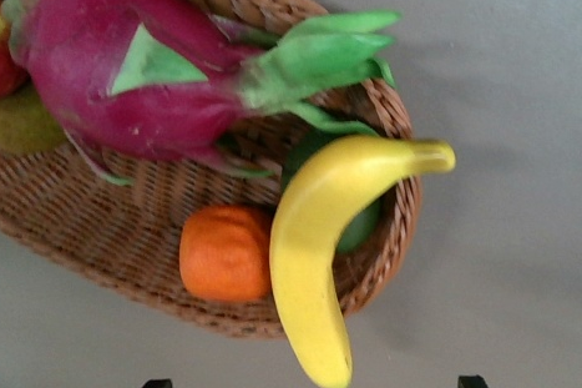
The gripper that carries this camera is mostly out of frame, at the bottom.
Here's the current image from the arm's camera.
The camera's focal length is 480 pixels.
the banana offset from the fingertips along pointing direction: 0.089 m
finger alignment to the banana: Right 0.017 m, up 0.071 m
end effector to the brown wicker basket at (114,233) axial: 0.214 m
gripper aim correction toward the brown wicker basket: Left 0.169 m, up 0.017 m
